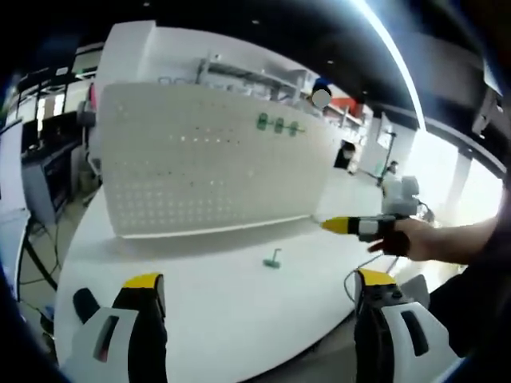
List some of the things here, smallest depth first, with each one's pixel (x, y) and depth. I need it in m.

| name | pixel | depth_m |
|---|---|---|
| white pegboard | [177, 159] | 0.327 |
| metal shelf | [215, 68] | 1.844 |

